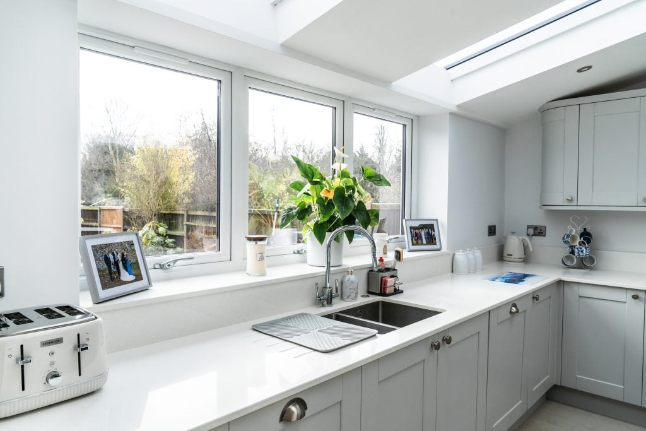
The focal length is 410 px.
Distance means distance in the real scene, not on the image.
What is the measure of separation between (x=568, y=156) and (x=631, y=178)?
16.8 inches

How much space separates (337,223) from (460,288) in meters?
0.92

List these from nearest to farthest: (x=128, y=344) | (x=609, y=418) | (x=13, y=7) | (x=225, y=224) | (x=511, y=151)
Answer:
(x=13, y=7) < (x=128, y=344) < (x=225, y=224) < (x=609, y=418) < (x=511, y=151)

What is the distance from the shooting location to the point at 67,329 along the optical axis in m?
1.02

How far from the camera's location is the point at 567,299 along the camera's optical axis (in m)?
2.87

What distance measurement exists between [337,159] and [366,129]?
610 mm

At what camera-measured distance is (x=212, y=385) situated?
3.79 ft

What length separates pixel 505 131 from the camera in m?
3.71

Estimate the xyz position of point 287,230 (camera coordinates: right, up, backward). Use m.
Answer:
(-0.20, -0.09, -2.31)

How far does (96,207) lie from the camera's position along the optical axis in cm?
160

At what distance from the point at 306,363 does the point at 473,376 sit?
1.12 m

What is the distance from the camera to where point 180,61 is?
179 cm

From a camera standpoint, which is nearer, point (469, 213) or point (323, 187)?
point (323, 187)

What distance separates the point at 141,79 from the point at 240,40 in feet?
1.49

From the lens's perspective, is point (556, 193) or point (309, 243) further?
point (556, 193)

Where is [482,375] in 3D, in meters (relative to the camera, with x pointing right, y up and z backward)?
(0.82, -0.82, -2.10)

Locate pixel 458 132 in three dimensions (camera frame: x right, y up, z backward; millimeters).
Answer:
(1038, 636, -3129)

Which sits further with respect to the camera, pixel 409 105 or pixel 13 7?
pixel 409 105

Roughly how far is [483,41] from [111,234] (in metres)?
2.45

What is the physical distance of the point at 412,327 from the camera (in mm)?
1704

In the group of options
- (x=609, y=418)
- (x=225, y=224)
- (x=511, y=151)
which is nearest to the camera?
(x=225, y=224)

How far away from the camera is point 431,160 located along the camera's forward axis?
3.13 m

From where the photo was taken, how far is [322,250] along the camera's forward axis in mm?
2150
